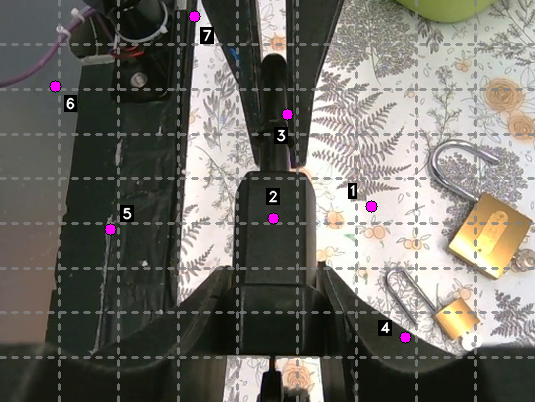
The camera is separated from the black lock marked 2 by 10.9 cm.
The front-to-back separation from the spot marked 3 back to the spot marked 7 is 37.1 cm.
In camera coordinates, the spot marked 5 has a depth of 43.0 cm.
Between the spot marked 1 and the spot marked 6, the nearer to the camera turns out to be the spot marked 1.
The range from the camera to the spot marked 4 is 8.2 cm.
